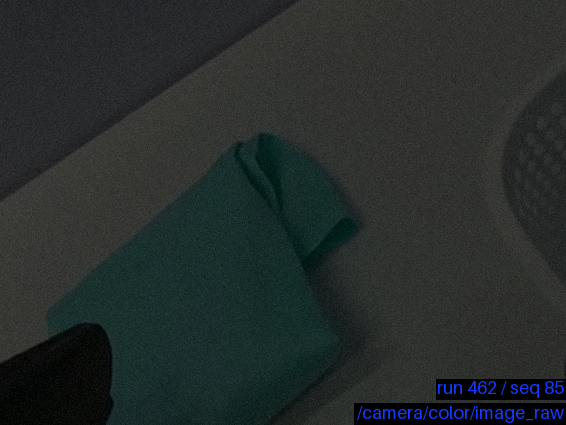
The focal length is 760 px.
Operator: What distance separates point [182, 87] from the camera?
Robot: 70.0 cm
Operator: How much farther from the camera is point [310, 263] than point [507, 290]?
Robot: 8.3 cm
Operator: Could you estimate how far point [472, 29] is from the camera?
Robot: 56.7 cm
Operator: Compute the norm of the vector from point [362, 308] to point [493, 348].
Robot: 9.6 cm
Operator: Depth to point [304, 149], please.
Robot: 59.5 cm
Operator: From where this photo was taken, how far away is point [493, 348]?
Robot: 45.1 cm
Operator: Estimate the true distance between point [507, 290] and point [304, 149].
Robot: 20.5 cm
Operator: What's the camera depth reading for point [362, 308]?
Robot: 50.8 cm
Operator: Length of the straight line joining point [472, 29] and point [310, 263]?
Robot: 21.4 cm
